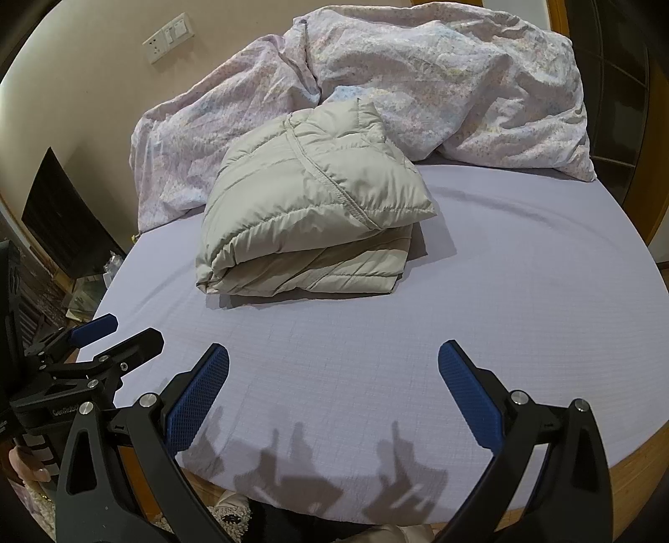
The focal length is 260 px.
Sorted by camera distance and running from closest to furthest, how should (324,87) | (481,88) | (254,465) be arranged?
(254,465), (481,88), (324,87)

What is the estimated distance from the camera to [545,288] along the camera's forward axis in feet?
0.743

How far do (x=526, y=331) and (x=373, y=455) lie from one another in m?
0.194

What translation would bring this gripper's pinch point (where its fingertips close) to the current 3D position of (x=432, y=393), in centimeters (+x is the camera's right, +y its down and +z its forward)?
(8.9, 7.3, 7.3)

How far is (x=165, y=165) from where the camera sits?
0.499 metres

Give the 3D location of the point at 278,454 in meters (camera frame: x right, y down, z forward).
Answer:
(-0.052, 0.172, 0.195)

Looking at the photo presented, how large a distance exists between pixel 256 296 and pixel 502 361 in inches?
11.42

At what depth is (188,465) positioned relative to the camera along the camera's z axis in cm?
19.3

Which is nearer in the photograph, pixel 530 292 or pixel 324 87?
pixel 530 292

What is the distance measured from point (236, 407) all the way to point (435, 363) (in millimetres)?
210

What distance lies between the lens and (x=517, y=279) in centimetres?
24.7

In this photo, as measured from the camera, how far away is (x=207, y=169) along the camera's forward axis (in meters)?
0.489

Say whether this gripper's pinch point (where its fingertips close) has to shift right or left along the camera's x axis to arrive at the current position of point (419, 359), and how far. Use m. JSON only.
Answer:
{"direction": "right", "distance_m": 0.081}

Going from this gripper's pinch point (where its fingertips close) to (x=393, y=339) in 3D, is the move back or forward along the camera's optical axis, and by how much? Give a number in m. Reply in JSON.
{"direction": "forward", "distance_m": 0.119}

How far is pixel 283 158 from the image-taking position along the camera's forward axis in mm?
296

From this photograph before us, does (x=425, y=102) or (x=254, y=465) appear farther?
(x=425, y=102)

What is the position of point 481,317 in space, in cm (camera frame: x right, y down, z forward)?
(15.5, 4.7, 23.4)

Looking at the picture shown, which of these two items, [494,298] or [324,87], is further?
[324,87]

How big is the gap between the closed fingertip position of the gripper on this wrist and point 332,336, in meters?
0.142

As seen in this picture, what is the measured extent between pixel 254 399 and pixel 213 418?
2.30 inches

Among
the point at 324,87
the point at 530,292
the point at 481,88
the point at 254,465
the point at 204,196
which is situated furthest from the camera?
the point at 204,196

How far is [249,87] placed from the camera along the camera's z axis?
0.405 m

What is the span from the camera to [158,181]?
1.709ft

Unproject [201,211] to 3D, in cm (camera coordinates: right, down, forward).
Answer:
(-31.7, -14.5, 55.0)

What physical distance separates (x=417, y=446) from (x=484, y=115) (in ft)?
1.654

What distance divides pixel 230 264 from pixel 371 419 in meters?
0.221

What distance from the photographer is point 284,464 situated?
0.187 metres
